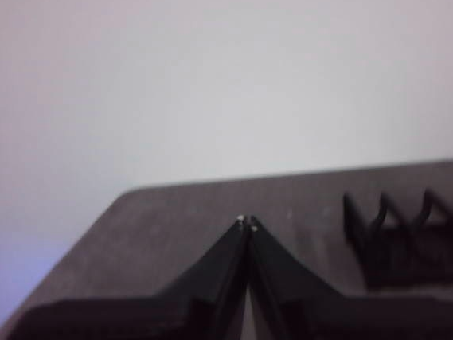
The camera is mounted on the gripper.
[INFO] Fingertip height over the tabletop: 24 cm
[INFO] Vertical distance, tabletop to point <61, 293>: 0 cm
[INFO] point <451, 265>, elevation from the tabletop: 2 cm
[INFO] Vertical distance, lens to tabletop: 31 cm
